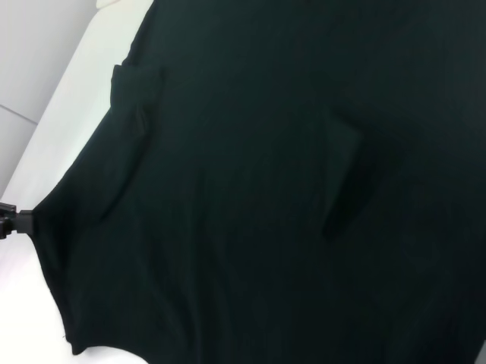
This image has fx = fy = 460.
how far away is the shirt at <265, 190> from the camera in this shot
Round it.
Estimated at 13 inches.
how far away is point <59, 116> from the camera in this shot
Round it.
Estimated at 28 inches.
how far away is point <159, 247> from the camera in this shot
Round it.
Estimated at 15 inches.
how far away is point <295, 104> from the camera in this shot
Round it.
Estimated at 13 inches.
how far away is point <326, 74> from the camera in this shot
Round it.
Estimated at 13 inches.
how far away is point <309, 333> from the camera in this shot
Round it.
Estimated at 10 inches.
